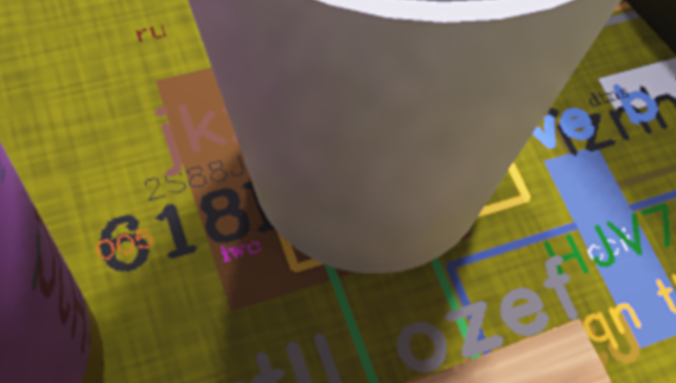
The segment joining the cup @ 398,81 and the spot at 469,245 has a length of 9.4 centimetres.
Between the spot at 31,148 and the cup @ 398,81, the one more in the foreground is the cup @ 398,81.
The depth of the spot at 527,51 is 12.6 centimetres.
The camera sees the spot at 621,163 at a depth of 22.8 centimetres.
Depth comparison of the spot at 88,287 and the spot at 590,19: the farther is the spot at 88,287.
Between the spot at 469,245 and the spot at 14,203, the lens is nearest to the spot at 14,203.
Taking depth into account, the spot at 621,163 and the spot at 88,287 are 13.1 centimetres apart.
